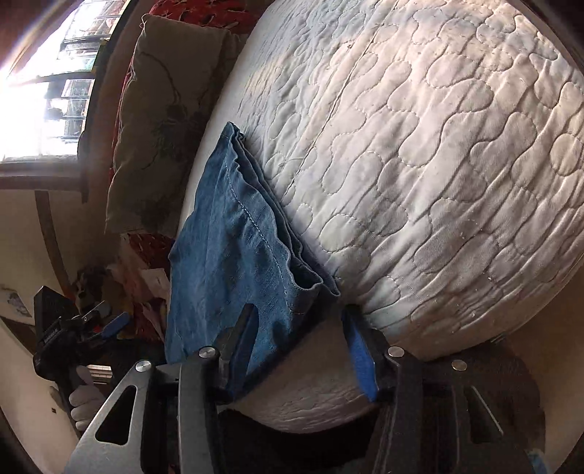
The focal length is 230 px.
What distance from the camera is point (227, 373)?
0.068m

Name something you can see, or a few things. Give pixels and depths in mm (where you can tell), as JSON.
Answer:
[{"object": "folded pants", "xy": [233, 255], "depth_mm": 163}, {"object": "window", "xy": [47, 84]}]

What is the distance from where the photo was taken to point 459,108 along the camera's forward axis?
0.058m

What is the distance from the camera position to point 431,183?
0.074m

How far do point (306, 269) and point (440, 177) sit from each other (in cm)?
7.4

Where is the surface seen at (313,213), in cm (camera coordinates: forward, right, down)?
(12.5, 0.9, -2.1)

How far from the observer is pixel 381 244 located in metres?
0.096

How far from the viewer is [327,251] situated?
0.118 meters

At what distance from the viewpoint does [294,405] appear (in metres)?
0.169

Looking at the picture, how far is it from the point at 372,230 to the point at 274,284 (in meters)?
0.062

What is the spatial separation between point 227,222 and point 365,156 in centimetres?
11.1

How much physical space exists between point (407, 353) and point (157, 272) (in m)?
0.937

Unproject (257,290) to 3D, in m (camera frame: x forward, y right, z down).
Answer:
(0.138, -0.025, 0.025)

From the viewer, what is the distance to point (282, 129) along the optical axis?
150 mm

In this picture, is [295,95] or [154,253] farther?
[154,253]

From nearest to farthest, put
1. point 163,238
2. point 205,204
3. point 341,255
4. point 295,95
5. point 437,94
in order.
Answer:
1. point 437,94
2. point 341,255
3. point 295,95
4. point 205,204
5. point 163,238

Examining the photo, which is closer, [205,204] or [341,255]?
[341,255]

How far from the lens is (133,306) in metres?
1.000
